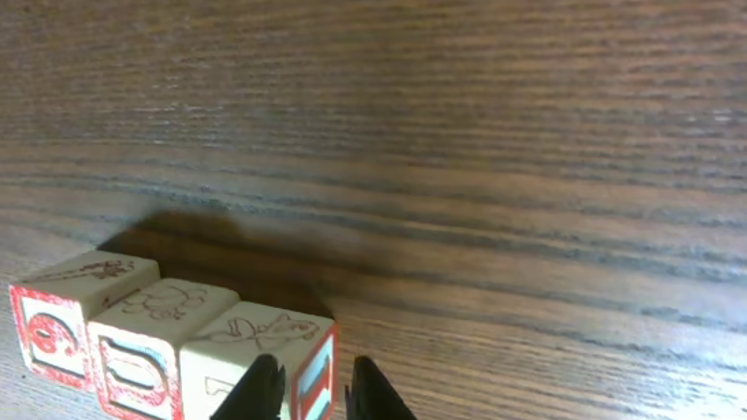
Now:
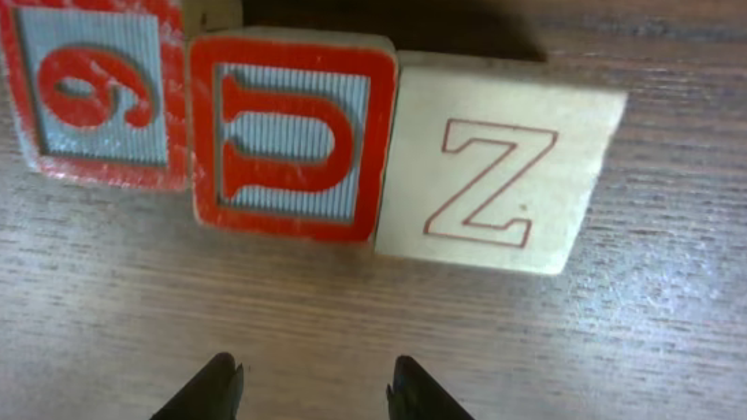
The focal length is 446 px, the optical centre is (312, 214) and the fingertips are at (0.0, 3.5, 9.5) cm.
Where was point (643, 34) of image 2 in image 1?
[383, 308]
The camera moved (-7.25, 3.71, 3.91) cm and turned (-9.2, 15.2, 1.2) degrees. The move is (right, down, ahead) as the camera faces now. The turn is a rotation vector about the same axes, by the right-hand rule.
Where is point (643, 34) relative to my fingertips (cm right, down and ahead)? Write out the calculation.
Same point in image 1: (383, 308)
Lens distortion: small
Corrected for the turn = (383, 308) rotated by (9.2, -15.2, -1.2) degrees = (265, 234)
Parallax in x = 265 - 643 = -378 px
Pixels from centre = 265 - 312 = -47 px
Depth = (focal length * move right - pixels from centre * move ahead) / parallax = (446 * (-7.25) - (-47) * 3.91) / (-378) = (-3233.5 - (-183.77)) / (-378) = -3049.73 / (-378) = 8.1 cm
Right of the camera = (x - centre x) * depth / focal length = (643 - 312) * 8.1 / 446 = 6.0 cm
Down from the camera = (y - centre y) * depth / focal length = (34 - 214) * 8.1 / 446 = -3.3 cm
From the fingertips = (right, down, depth) - fingertips = (6.0, -3.3, 8.1) - (0.0, 3.5, 9.5) = (6.0, -6.8, -1.4) cm
Between the fingers? no
